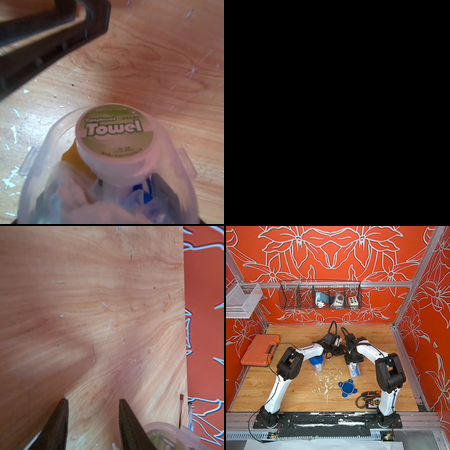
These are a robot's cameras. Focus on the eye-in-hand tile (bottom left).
In this picture, how far from the camera is the spot at 186,300? 47.5 centimeters
How far into the scene is the spot at 68,298, counting from the camera? 9.5 centimeters
Report the depth value at the spot at 215,253. 39.9 centimeters
Where along the depth axis is the spot at 187,332, counting from the camera? 50.8 centimeters
Give an estimate of the distance between the spot at 187,332 and the spot at 159,251. 35.6 centimeters
Say how far the spot at 186,300 is from the spot at 68,298. 48.8 centimeters
What is the distance between the camera and the spot at 108,418? 14.2 centimeters
